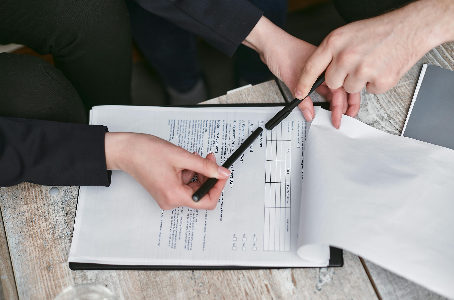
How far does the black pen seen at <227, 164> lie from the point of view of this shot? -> 42cm
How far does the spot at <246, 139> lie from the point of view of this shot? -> 44cm
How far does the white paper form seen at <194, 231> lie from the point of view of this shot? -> 40cm
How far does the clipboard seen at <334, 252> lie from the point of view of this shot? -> 39cm
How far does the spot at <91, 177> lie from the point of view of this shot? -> 42cm
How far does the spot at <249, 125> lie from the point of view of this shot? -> 46cm
